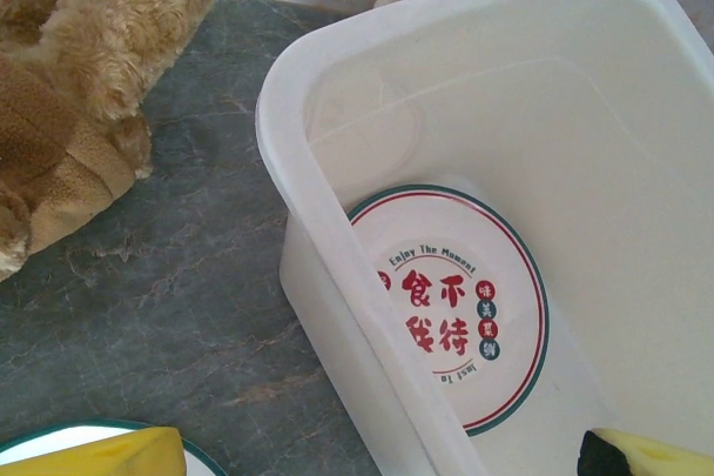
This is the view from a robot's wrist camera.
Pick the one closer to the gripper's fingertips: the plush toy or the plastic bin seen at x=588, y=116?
the plush toy
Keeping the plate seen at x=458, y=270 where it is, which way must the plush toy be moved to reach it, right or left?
right
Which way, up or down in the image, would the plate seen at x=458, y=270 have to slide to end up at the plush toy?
up
